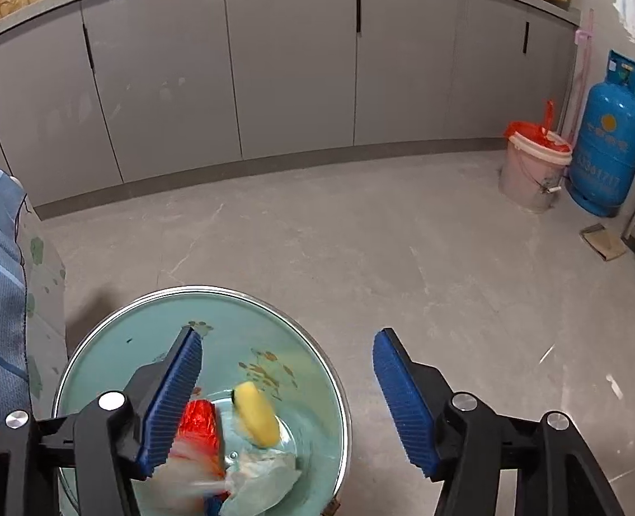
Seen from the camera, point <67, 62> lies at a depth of 709 mm.
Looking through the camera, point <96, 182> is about 1008 mm away.
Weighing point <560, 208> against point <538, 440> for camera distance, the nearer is point <538, 440>.
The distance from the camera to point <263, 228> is 1002 mm.
